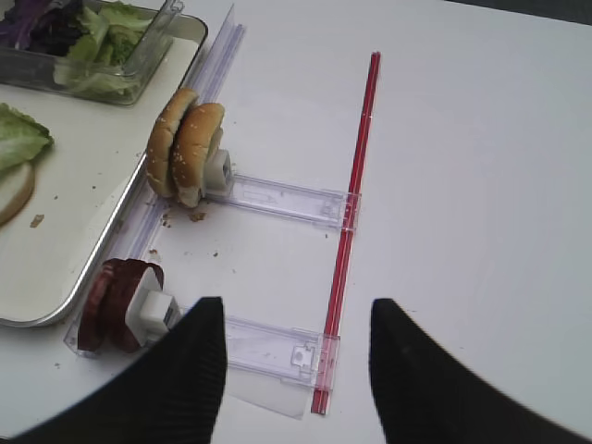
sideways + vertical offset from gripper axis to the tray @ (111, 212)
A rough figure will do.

In the tool frame, pointing the fingers straight at the tray @ (111, 212) calls for a shift of 16 cm left and 7 cm down.

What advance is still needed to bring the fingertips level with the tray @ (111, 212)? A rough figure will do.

26 cm.

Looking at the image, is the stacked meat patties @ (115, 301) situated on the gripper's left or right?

The stacked meat patties @ (115, 301)? left.

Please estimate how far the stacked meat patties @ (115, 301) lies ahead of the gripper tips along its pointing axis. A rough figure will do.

Something like 14 cm.

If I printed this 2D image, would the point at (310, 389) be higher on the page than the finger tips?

No.

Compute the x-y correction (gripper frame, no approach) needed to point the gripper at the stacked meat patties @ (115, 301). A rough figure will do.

It's 11 cm left and 8 cm down in the gripper's frame.

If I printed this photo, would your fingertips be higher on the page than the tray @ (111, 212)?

No.

